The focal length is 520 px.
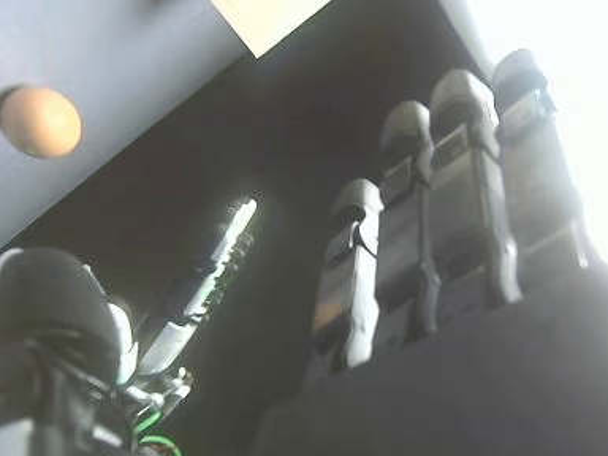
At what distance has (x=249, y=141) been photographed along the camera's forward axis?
3.067 ft

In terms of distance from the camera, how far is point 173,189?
3.180 feet

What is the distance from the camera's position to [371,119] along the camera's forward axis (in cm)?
86.2

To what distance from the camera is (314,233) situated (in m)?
0.91

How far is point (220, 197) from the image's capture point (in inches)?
37.51

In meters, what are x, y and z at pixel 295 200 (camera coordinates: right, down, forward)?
(-0.013, -0.047, 0.916)

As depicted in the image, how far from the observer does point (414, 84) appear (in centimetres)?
82.7

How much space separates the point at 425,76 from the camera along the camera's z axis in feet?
2.68

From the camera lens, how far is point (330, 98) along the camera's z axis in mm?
880

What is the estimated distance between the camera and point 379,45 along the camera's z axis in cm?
83.2

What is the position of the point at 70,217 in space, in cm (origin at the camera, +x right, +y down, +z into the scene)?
(-39.5, -1.4, 97.8)
